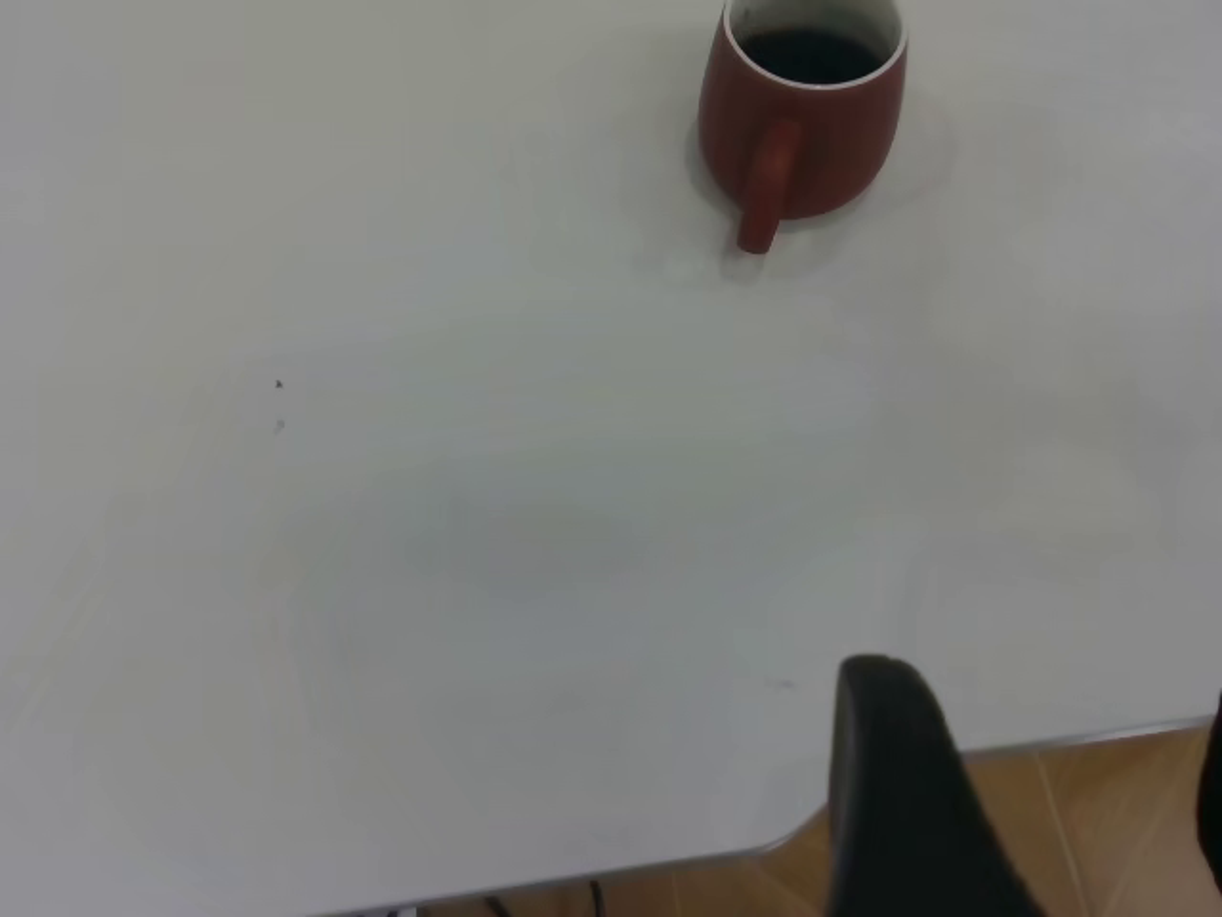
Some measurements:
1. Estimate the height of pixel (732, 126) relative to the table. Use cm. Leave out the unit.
4.9
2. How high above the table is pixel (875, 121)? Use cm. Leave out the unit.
5.9
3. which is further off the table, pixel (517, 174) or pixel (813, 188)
pixel (813, 188)
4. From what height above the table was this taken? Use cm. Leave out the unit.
46.5
